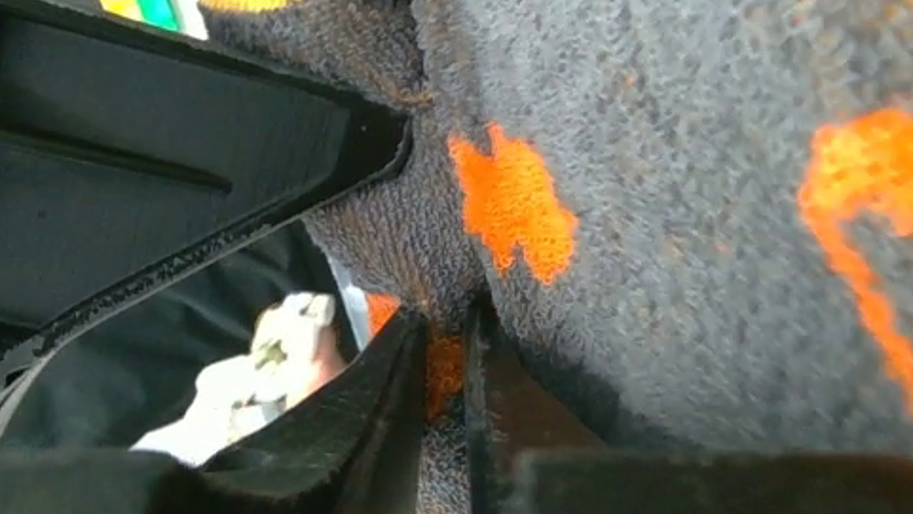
Sideways distance, fingertips to the grey-and-orange terry-cloth towel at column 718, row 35 in inches? Reply in plain English. Answer: Maybe 1.0 in to the right.
